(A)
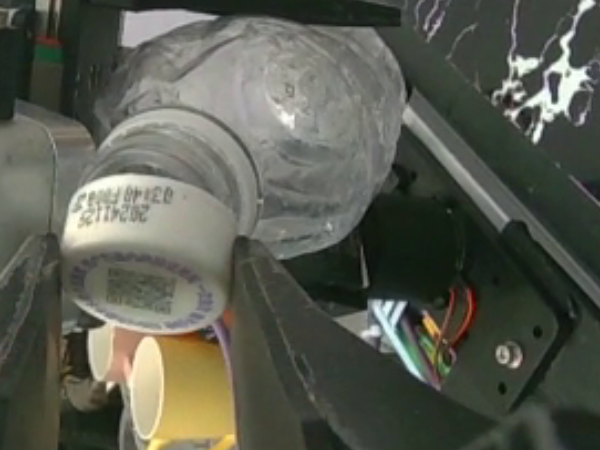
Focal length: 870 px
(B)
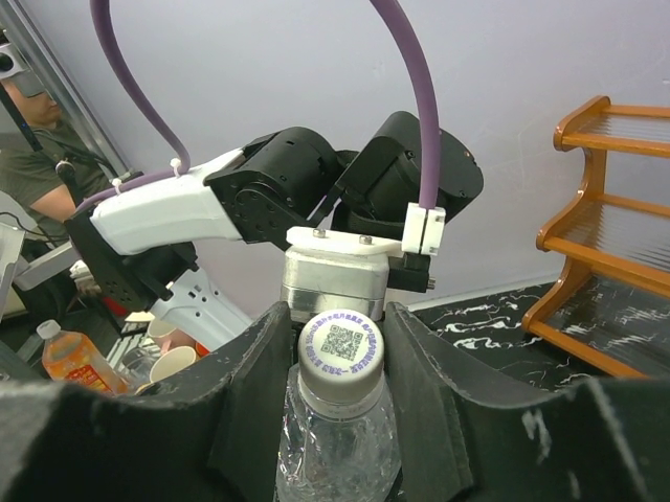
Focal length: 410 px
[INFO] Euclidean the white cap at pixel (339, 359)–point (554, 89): 61 cm
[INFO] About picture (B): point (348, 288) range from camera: 16 cm
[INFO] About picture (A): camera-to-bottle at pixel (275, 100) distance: 21 cm
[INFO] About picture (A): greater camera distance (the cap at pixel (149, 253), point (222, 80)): point (222, 80)
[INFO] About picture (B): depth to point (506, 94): 59 cm
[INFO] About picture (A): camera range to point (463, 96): 55 cm
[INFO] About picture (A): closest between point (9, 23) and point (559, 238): point (9, 23)
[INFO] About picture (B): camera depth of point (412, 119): 23 cm
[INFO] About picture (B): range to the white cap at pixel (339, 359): 13 cm
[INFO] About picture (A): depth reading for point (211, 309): 15 cm
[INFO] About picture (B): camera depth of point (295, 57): 58 cm
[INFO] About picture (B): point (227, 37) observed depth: 57 cm
